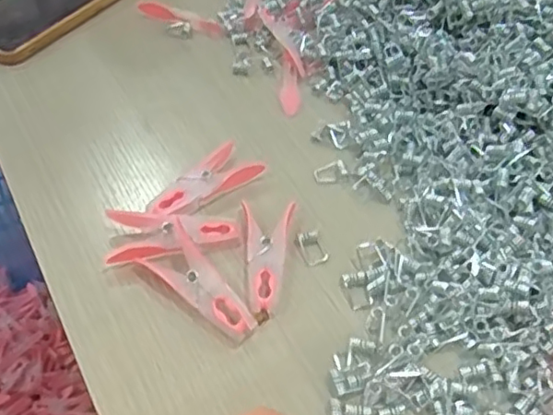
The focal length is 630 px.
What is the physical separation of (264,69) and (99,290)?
23.0cm

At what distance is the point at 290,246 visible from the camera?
0.380m

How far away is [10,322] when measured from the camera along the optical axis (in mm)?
959

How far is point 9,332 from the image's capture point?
3.101ft

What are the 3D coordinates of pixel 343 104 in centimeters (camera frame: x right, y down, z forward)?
(5.1, -7.8, 47.4)

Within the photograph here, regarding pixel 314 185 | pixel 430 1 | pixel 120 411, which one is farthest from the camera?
pixel 430 1

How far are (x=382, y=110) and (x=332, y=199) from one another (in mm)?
90

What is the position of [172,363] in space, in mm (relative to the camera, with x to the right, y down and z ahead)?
(-54, 82, 327)

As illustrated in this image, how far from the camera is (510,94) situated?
0.410 meters

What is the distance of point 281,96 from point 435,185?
140 millimetres

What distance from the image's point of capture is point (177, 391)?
1.039ft

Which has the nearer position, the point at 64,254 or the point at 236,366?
the point at 236,366

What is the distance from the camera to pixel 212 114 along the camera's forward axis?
476 mm

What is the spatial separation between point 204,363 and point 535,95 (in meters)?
0.272

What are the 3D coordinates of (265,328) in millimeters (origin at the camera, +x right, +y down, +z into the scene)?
(-6, 67, 343)

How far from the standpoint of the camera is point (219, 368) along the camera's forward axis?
32.5 cm

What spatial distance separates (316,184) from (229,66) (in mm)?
143

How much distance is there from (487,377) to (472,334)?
2.5 centimetres

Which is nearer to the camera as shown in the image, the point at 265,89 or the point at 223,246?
the point at 223,246

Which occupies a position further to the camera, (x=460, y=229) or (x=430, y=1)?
(x=430, y=1)

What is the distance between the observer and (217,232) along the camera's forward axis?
377 millimetres

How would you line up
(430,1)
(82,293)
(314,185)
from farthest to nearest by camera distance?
(430,1), (314,185), (82,293)

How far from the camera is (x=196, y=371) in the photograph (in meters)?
0.324
